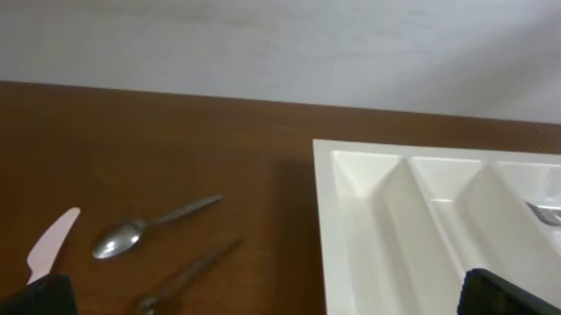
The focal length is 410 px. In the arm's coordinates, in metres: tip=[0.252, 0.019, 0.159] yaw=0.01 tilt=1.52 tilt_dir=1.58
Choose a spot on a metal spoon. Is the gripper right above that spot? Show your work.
Metal spoon: pixel (121, 236)
Spot straight below the gripper: below the image
Offset right in the image ≈ -0.116 m
Offset up in the image ≈ 0.189 m
Image right, in the arm's axes = (cos(yaw), sin(yaw)) = (cos(0.01), sin(0.01)) = (1.000, 0.010)
Image up, in the arm's axes = (-sin(yaw), cos(yaw)) = (-0.010, 1.000)
Move = offset right * image right + offset up * image up = -0.116 * (1.000, 0.010) + 0.189 * (-0.010, 1.000) = (-0.118, 0.188) m
Goal = tip + move = (0.252, 0.019) + (-0.118, 0.188) = (0.134, 0.207) m
Distance to move = sqrt((-0.118)^2 + 0.188^2) = 0.222 m
Lined up (within 0.02 m)? 0.222 >= 0.02, so no
